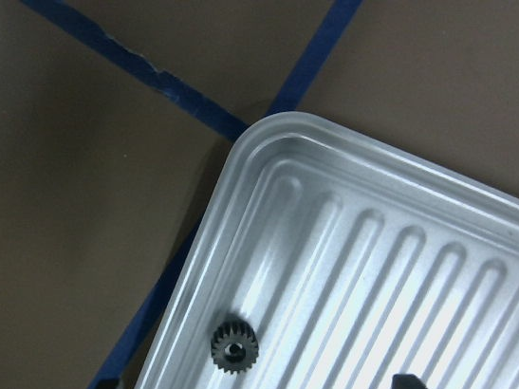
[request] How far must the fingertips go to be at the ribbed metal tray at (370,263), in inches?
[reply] 3.1 in.
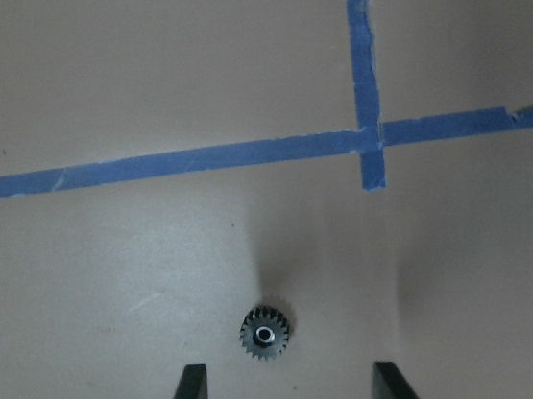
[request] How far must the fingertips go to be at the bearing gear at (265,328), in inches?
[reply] 1.6 in.
